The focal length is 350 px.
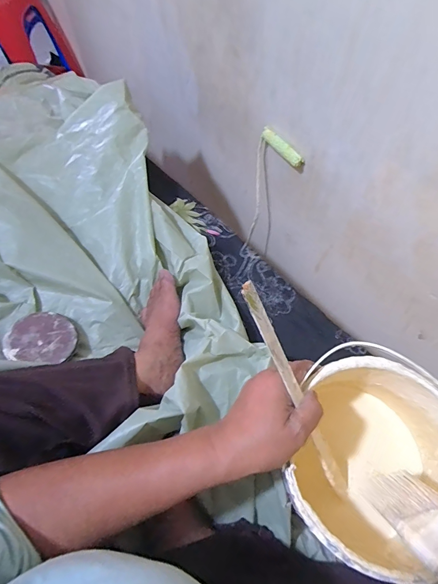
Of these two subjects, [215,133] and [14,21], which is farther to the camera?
[14,21]

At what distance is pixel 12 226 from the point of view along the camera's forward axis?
1.915 feet

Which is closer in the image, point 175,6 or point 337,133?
point 337,133

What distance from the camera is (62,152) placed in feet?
2.39

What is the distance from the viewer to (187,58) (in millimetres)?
875

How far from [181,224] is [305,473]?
0.44 metres

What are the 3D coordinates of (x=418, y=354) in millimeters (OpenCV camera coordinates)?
(412, 128, 721)

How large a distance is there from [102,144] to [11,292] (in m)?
0.33

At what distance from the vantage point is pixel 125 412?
1.401 feet

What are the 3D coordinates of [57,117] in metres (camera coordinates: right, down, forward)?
(-0.374, -0.405, 0.807)

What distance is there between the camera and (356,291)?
813 mm

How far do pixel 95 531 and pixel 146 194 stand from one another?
1.648 ft

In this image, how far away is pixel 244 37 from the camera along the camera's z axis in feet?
2.20

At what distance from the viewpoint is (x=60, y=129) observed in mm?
777

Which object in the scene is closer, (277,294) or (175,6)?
(277,294)

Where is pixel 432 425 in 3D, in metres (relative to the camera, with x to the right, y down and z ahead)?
(0.237, 0.148, 0.390)

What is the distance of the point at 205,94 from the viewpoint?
90.8cm

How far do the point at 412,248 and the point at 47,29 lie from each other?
1740mm

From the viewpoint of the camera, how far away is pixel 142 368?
0.50 meters

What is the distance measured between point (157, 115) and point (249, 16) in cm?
69.9

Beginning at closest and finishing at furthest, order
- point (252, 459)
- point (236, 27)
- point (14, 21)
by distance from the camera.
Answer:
point (252, 459) < point (236, 27) < point (14, 21)

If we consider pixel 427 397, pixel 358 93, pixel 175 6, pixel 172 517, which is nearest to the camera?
pixel 427 397

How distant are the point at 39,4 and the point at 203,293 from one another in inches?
59.50
